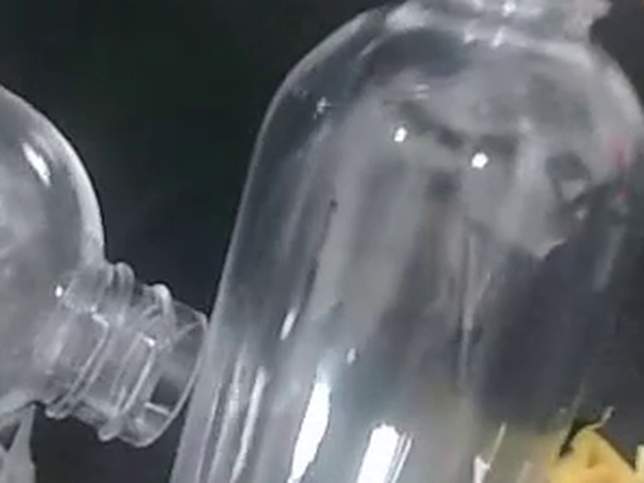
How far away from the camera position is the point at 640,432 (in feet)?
0.591

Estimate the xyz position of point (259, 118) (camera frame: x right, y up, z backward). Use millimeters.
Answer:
(-9, 17, -141)

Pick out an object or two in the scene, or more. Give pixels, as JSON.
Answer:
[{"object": "clear neck-up bottle", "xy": [393, 338]}]

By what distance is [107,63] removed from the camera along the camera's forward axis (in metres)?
0.136

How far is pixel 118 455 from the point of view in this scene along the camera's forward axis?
0.152 m

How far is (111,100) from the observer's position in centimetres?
13.7

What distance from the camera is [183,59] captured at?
13.8 cm

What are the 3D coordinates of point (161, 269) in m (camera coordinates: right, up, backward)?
(-0.023, -0.004, -0.144)

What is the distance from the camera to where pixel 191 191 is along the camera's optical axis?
14.2cm

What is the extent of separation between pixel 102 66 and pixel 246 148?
0.023 m

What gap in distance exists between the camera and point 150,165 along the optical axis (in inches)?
5.51

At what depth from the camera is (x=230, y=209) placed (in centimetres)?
14.3

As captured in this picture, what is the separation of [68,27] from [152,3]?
1.2 cm
